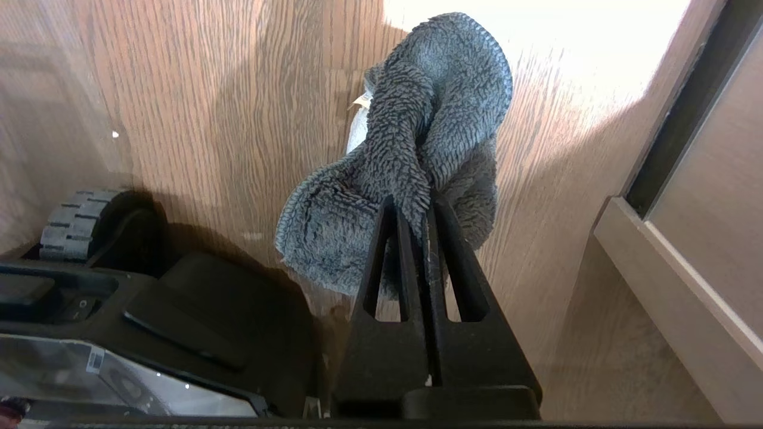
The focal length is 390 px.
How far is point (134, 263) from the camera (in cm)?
45.6
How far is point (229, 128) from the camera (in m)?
0.452
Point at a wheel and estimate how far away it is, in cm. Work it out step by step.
Position in the image: (83, 221)
Edge pixels: (71, 197), (106, 242)
Size in the image = sqrt((106 - 71)^2 + (242 - 197)^2) = 57 px
Real size: about 6.2 cm
Distance = focal length * real size / size in the image = 390 * 6.2 / 57 = 42.4 cm
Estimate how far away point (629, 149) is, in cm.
46.0
